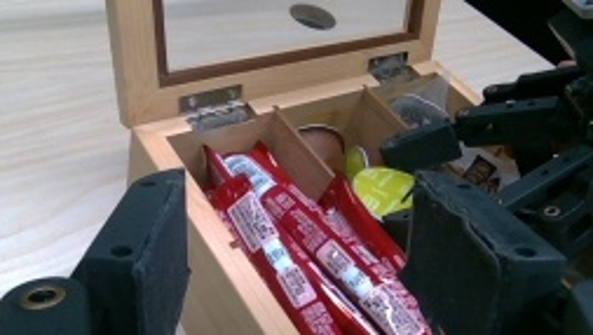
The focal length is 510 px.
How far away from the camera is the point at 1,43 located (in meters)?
0.37

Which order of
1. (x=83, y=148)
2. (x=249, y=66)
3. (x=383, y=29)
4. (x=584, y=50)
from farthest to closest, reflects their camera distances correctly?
(x=383, y=29) → (x=83, y=148) → (x=249, y=66) → (x=584, y=50)

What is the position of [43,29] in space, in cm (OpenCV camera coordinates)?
(-20.1, -11.0, 39.1)

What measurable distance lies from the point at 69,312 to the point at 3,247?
0.23m

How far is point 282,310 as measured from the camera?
192 mm

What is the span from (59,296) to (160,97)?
0.19 m

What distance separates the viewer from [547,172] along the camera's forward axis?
0.22 metres

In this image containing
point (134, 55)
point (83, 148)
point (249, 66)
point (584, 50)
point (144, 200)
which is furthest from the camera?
point (83, 148)

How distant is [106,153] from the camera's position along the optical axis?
320 millimetres

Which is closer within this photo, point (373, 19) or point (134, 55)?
point (134, 55)

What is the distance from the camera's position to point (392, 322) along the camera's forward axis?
196mm

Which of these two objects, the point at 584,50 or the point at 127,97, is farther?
the point at 127,97

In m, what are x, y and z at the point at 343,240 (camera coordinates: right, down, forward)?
(0.020, 0.032, 0.227)

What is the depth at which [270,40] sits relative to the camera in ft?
0.93

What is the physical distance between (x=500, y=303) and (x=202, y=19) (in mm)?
214

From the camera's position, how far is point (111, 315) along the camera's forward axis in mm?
72

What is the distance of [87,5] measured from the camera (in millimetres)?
431

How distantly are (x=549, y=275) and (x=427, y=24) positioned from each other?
308 millimetres

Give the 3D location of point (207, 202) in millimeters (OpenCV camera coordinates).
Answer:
(-39, 15, 218)

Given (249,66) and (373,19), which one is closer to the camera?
(249,66)

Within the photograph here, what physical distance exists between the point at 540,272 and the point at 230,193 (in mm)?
166

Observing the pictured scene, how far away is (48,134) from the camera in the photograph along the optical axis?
0.32m

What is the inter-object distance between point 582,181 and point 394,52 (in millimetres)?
170
